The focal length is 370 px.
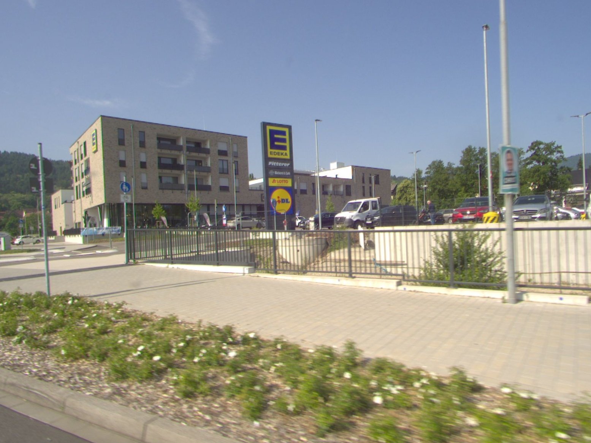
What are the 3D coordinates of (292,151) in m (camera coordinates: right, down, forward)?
(-0.22, -5.25, 29.34)

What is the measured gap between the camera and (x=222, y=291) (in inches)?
349

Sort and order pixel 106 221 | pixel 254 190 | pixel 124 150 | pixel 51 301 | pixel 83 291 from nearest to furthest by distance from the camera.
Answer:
1. pixel 51 301
2. pixel 83 291
3. pixel 124 150
4. pixel 106 221
5. pixel 254 190

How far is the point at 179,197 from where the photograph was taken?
62.8 meters

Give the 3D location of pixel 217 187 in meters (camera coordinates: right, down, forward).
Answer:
(-13.58, -5.74, 67.04)

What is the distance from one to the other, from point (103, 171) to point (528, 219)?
187 ft

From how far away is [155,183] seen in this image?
60513 millimetres

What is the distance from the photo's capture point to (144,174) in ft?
196

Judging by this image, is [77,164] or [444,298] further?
[77,164]

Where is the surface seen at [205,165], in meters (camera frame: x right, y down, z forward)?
(-16.01, -9.52, 68.31)

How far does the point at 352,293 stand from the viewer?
322 inches

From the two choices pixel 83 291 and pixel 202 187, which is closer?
pixel 83 291

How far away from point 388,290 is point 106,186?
5671 cm

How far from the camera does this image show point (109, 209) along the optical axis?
70.1 meters

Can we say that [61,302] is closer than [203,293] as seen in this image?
Yes

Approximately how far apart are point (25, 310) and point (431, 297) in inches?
303

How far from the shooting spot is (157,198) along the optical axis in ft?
199

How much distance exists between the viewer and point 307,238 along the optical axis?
21130 millimetres

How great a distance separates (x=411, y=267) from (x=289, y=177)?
1460 cm

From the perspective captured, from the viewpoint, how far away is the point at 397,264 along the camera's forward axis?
1719 centimetres

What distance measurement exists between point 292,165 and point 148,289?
2086cm

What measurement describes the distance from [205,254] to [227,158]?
52241 mm

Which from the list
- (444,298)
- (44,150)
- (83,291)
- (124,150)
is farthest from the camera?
(124,150)
